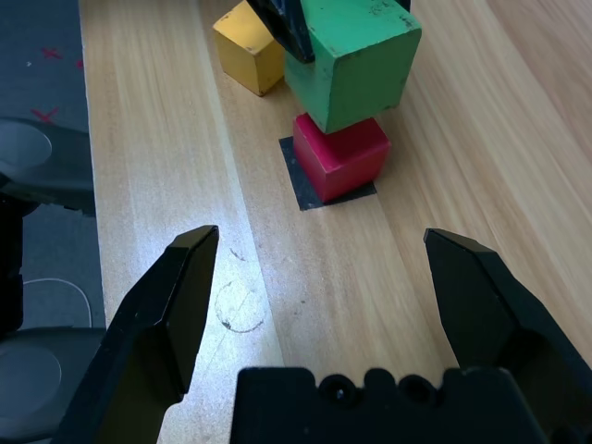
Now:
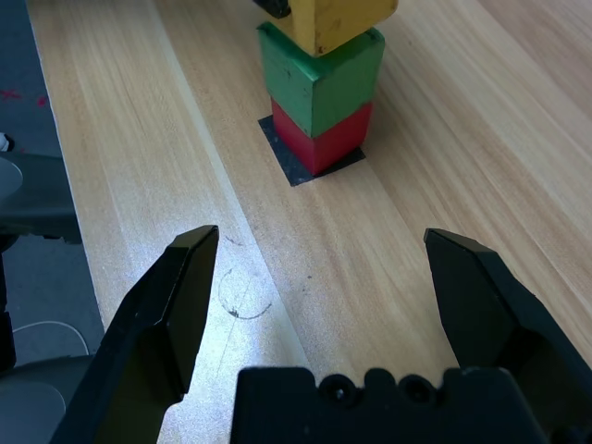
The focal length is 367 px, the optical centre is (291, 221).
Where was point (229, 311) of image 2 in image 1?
[223, 322]
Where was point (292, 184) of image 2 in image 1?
[301, 208]
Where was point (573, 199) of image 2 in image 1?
[572, 267]
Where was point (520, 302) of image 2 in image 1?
on the gripper
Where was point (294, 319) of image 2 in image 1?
[282, 340]
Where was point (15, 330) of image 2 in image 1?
[25, 287]
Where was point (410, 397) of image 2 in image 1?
on the gripper
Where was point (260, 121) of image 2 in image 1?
[280, 141]
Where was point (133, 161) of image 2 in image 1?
[155, 161]
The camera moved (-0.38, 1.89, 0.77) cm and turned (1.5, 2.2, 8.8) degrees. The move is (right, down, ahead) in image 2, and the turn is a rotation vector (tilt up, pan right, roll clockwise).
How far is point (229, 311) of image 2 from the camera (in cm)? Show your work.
In image 1: (223, 322)
Lens distortion: small
Corrected for the turn = (223, 322) rotated by (-1.5, -2.2, -8.8) degrees = (225, 344)
Disparity in y = 344 - 311 = 33 px
Pixels from centre = 344 - 221 = 123 px
Depth = (focal length * move down - pixels from centre * move ahead) / disparity = (367 * 1.89 - 123 * 0.77) / 33 = (693.63 - 94.71) / 33 = 598.92 / 33 = 18.1 cm
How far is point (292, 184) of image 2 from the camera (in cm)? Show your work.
In image 1: (301, 208)
Lens distortion: small
Corrected for the turn = (301, 208) rotated by (-1.5, -2.2, -8.8) degrees = (286, 217)
Disparity in y = 217 - 184 = 33 px
Pixels from centre = 217 - 221 = -4 px
Depth = (focal length * move down - pixels from centre * move ahead) / disparity = (367 * 1.89 - (-4) * 0.77) / 33 = (693.63 - (-3.08)) / 33 = 696.71 / 33 = 21.1 cm
